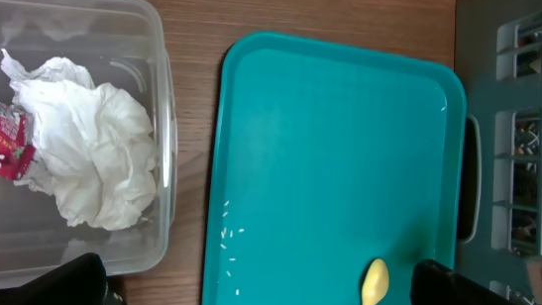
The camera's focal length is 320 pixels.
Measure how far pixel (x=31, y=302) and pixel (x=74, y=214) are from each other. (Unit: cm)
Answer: They're about 24 cm apart.
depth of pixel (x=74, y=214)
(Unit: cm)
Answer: 27 cm.
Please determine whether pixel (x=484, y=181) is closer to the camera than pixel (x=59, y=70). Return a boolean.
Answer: False
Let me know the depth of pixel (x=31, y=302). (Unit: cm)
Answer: Estimated at 6 cm.
